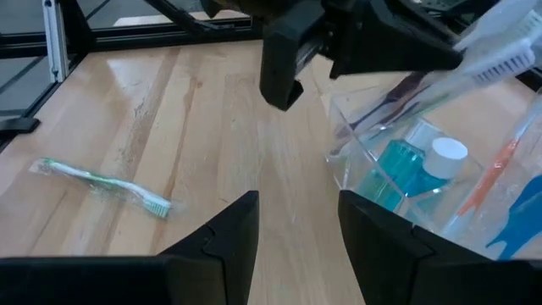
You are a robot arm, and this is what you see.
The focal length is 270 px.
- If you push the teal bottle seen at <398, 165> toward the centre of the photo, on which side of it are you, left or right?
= right
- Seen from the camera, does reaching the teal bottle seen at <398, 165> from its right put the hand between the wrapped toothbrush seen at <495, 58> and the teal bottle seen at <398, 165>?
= yes
